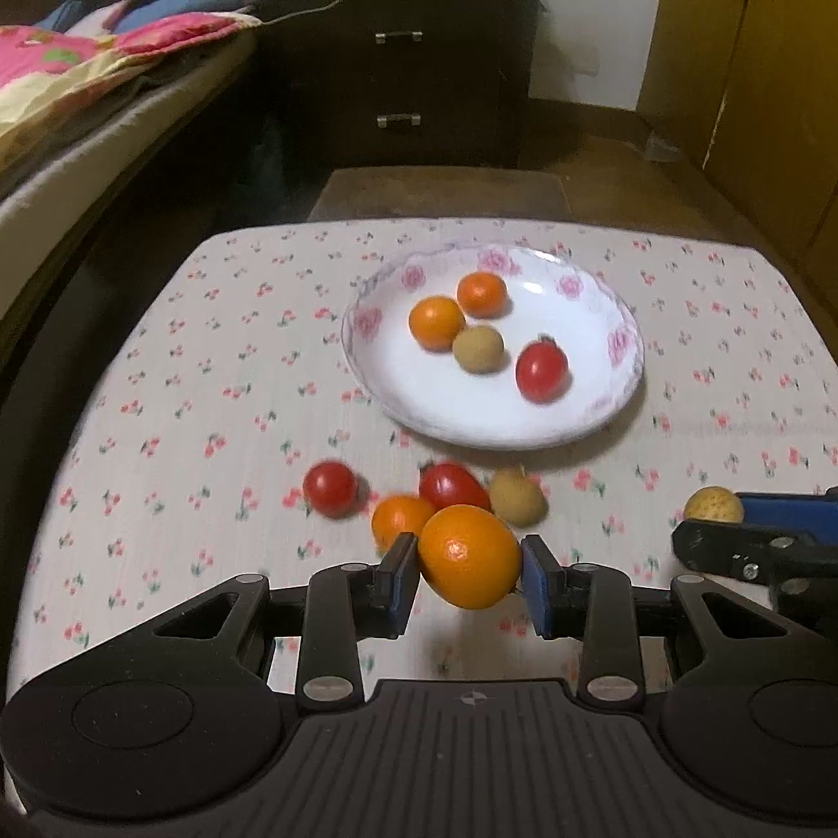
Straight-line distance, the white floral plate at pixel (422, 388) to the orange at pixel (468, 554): 17.0 cm.
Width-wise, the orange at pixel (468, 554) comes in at 3.3 cm.
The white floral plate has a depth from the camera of 29.4 cm.
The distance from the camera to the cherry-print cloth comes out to 28.9 cm.
